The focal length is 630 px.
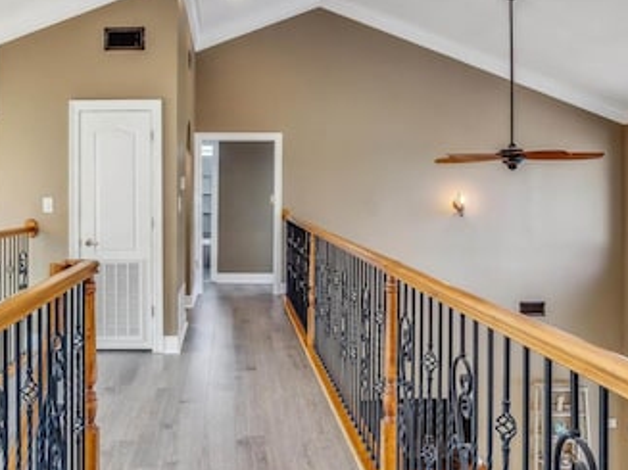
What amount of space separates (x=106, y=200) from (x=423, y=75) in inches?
178

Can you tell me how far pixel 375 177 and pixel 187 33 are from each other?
10.1 feet

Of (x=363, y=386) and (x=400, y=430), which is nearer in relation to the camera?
(x=400, y=430)

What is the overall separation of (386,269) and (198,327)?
370 centimetres

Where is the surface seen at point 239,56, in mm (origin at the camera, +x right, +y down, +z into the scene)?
(-937, -2218, 7568)

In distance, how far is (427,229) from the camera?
26.2 ft

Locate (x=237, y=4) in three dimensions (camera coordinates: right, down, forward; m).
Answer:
(-0.86, -2.57, 6.76)

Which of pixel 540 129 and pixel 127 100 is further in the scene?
pixel 540 129

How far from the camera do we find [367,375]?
332 cm

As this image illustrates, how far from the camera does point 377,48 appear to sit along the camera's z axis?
7816 mm

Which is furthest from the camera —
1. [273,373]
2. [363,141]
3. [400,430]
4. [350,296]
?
[363,141]

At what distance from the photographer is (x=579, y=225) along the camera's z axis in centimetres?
818

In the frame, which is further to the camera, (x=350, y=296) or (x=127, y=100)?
(x=127, y=100)

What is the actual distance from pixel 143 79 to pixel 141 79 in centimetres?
2

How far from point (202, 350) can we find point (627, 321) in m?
5.52

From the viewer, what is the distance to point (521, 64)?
7.66 m

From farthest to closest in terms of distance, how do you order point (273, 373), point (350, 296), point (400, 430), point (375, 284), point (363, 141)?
1. point (363, 141)
2. point (273, 373)
3. point (350, 296)
4. point (375, 284)
5. point (400, 430)

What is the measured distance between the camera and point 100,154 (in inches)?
198

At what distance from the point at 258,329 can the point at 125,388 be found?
1.97 m

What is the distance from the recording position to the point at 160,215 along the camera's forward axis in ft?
16.7

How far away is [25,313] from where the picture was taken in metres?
1.68

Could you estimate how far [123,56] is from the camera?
197 inches

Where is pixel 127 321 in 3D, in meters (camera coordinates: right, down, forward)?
(-1.54, 0.70, 5.07)
